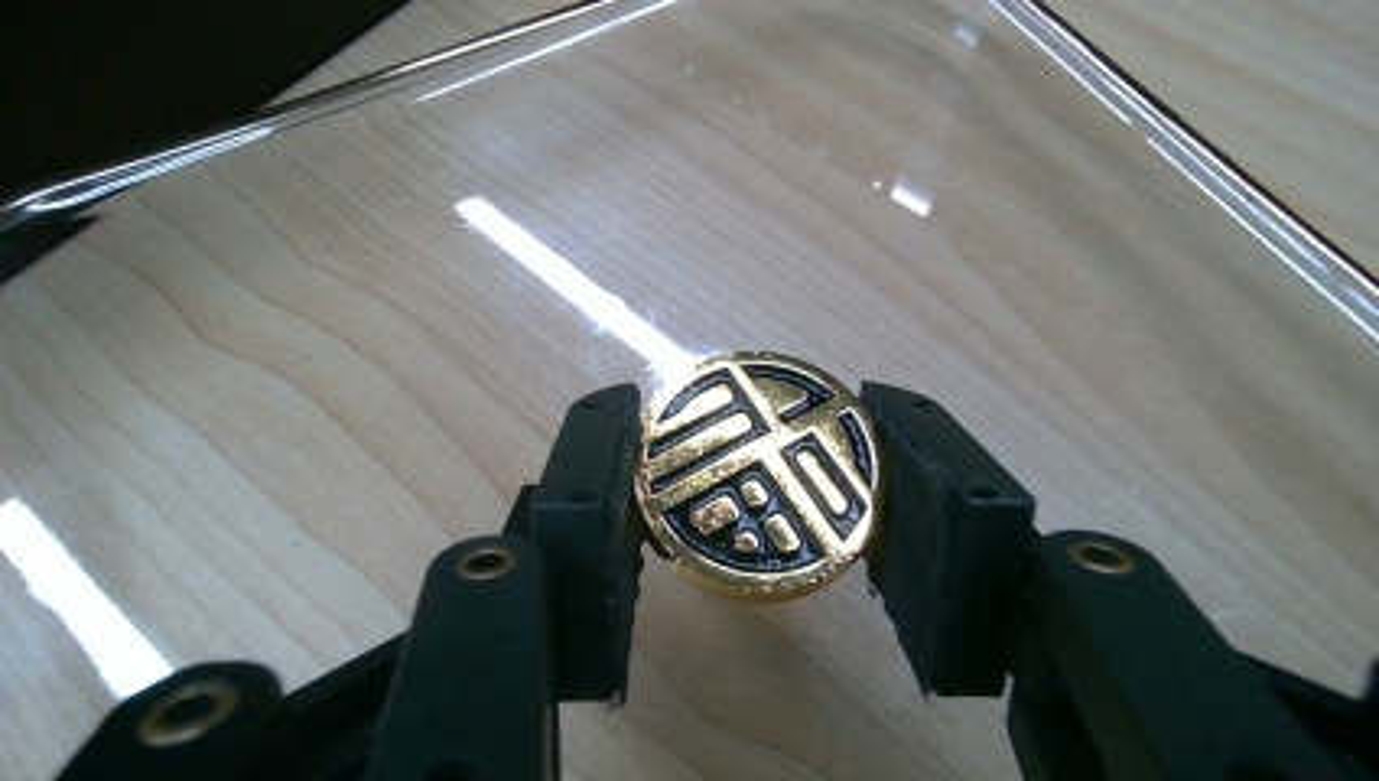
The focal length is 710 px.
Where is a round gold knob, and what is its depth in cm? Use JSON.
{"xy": [759, 470], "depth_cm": 9.0}
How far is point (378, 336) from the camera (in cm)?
15.5
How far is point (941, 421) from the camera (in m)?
0.090
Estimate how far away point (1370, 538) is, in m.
0.138
